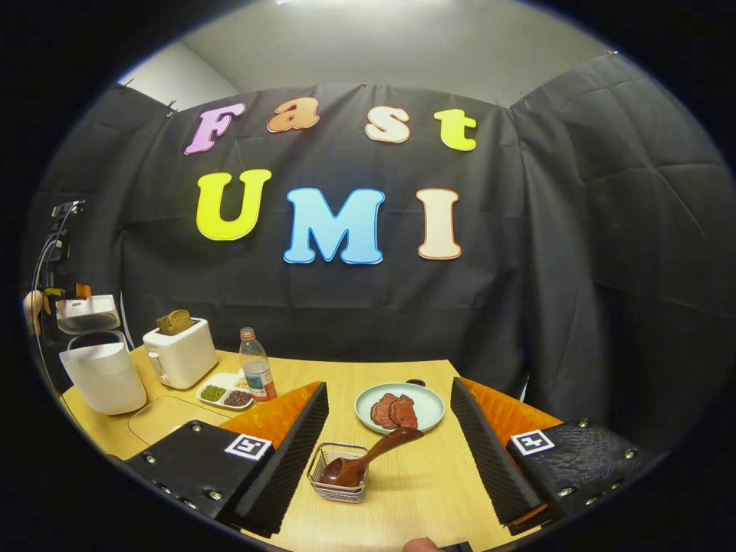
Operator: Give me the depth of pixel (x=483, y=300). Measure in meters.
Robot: Depth: 0.855 m.
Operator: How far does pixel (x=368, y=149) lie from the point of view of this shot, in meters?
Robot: I'd say 0.843 m.
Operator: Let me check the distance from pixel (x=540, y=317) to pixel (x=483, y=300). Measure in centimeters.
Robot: Around 23.9 cm.
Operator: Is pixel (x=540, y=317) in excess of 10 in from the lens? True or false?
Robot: True
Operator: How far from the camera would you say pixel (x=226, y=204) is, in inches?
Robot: It's about 32.4 in away.
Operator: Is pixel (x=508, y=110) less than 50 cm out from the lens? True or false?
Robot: False
